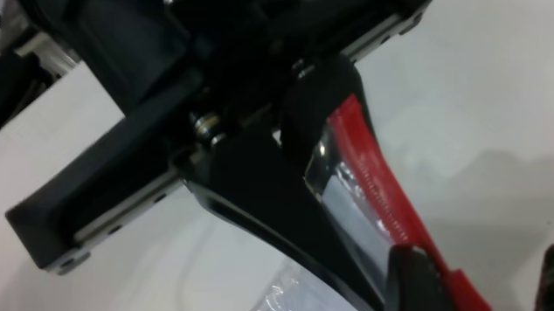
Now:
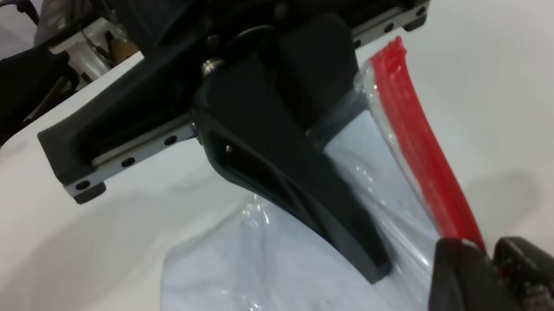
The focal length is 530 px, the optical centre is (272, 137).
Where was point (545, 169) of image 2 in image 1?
out of view
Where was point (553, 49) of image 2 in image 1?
out of view
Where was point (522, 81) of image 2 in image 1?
out of view
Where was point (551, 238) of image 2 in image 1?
out of view
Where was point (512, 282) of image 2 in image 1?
on the gripper
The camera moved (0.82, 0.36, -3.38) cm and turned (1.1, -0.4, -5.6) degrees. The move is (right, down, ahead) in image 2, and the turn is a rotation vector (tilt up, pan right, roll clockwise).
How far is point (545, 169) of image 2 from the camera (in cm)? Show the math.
Same point in image 1: out of view, so can't triangulate
Estimated depth ≈ 23.8 cm
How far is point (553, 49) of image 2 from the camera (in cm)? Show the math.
Same point in image 1: out of view, so can't triangulate
Estimated depth ≈ 29.0 cm
